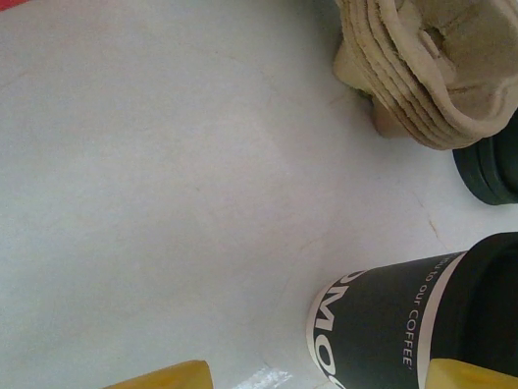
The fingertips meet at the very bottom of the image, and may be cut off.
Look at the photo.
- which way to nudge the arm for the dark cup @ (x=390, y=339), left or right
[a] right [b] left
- [a]
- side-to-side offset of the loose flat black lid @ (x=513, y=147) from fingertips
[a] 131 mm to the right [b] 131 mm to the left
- [a]
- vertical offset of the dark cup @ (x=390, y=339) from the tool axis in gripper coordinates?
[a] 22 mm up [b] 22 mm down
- [b]
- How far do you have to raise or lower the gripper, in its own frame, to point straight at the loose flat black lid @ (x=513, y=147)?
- 14 mm up
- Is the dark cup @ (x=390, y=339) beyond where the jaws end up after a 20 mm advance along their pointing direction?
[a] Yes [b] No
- [a]
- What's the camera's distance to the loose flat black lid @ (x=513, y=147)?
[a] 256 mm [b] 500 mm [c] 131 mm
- [a]
